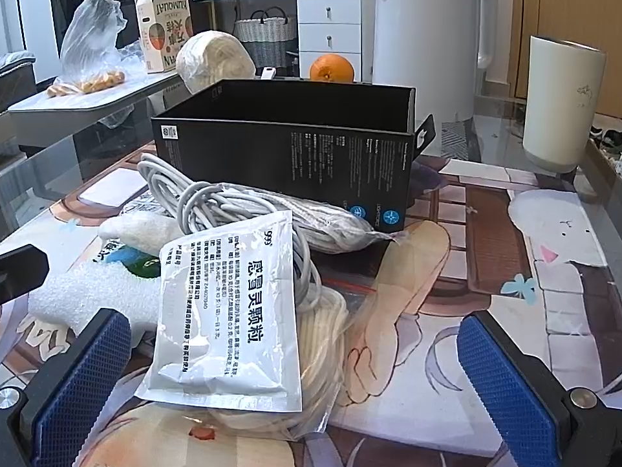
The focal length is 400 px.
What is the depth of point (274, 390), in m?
0.13
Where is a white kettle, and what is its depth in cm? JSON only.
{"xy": [431, 28], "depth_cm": 41.3}
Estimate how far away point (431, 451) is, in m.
0.13
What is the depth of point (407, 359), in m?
0.17
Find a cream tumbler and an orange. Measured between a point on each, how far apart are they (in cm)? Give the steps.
Cream tumbler: pixel (564, 97), depth ≈ 29.8 cm
Orange: pixel (332, 70), depth ≈ 52.7 cm
Difference across the image ≈ 21.8 cm
Depth difference = 52.7 - 29.8 = 22.9 cm
Distance = sqrt(difference across the image^2 + depth difference^2) = sqrt(21.8^2 + 22.9^2) = 31.6 cm
